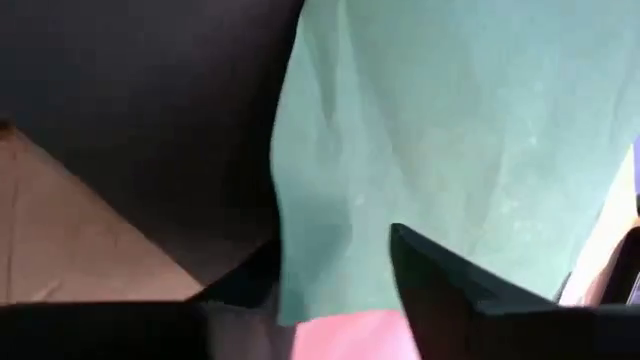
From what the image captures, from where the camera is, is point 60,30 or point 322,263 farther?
point 322,263

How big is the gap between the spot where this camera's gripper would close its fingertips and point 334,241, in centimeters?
0.9

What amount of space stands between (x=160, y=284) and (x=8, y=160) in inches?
1.75

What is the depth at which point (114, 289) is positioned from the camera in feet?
0.27

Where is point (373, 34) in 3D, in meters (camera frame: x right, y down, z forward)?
(0.017, -0.047, 0.104)

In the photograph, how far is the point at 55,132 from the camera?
0.221 ft

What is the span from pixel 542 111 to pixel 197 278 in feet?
0.63

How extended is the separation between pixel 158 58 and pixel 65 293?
60mm

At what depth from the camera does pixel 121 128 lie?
73 millimetres

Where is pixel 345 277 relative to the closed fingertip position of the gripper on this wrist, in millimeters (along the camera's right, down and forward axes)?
(-1, 18, 14)

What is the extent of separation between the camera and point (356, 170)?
0.12 metres

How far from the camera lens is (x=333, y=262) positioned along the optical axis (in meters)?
0.12

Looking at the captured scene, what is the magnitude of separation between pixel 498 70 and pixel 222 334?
158mm

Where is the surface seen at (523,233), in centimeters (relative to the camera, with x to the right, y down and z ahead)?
(12.8, 3.3, 20.4)

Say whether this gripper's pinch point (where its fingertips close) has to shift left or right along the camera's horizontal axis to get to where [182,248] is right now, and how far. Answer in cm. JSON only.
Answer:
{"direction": "left", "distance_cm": 4.9}

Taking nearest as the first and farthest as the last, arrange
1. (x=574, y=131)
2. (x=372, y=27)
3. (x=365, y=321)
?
(x=372, y=27), (x=365, y=321), (x=574, y=131)

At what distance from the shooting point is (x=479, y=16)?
125mm

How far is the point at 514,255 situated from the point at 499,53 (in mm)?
129

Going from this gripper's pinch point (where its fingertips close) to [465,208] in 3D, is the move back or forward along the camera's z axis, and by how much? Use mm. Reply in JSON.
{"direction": "forward", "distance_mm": 55}

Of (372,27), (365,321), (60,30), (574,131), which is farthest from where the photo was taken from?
(574,131)

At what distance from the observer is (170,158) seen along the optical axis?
0.08 m

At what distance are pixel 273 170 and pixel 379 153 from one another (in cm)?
4.3

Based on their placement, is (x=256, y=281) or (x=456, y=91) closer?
(x=256, y=281)

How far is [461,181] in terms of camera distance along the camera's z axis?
0.509 ft

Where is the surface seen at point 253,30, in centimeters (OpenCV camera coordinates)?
(-1.7, -3.9, 8.2)

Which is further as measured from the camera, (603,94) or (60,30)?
(603,94)

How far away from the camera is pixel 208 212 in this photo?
0.294 ft
